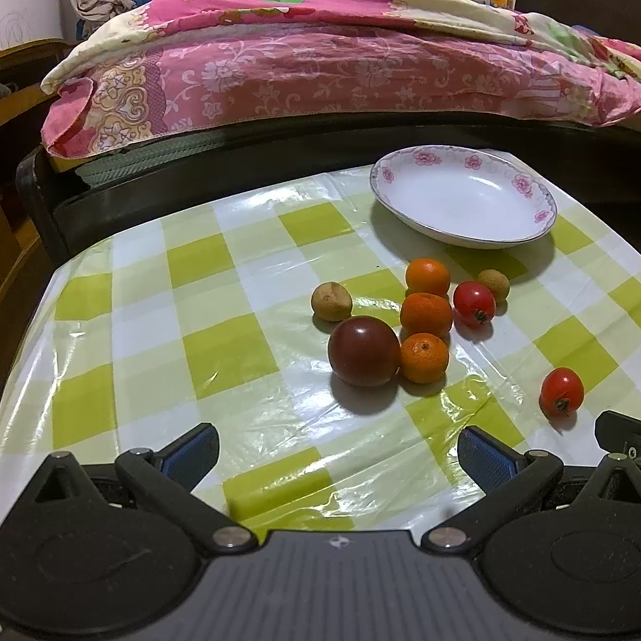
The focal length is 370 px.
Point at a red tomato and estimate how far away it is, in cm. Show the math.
Location: (474, 303)
Opposite edges: (474, 281), (474, 330)
Apparent size = 330 - 281 = 49 px
True size ≈ 3.4 cm
Distance = focal length × true size / apparent size = 370 × 3.4 / 49 = 25.7 cm
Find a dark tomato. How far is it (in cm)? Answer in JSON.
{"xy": [364, 351], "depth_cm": 19.9}
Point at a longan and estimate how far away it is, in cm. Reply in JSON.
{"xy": [493, 285], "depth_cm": 24.9}
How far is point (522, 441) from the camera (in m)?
0.19
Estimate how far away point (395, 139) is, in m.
0.38
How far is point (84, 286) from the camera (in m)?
0.28
